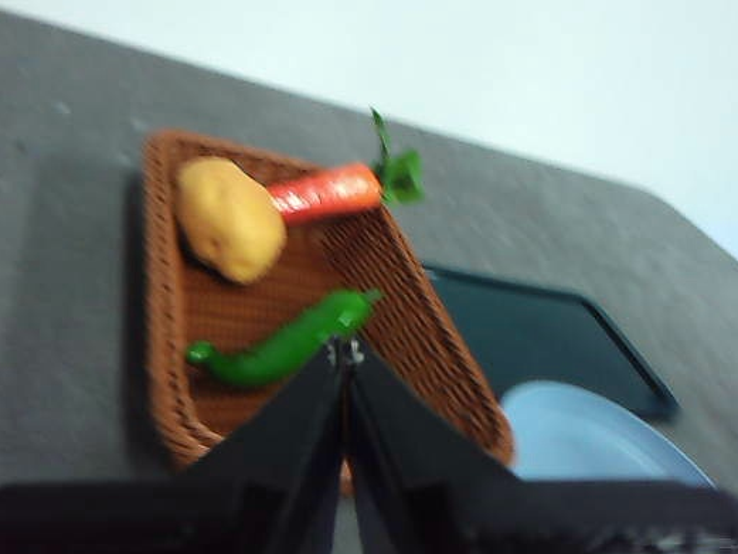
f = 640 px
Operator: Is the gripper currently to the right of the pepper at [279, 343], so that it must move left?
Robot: Yep.
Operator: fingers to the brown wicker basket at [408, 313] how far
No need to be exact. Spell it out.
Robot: Thirty-two centimetres.
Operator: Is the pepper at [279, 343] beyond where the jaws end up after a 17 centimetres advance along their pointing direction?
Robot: Yep.
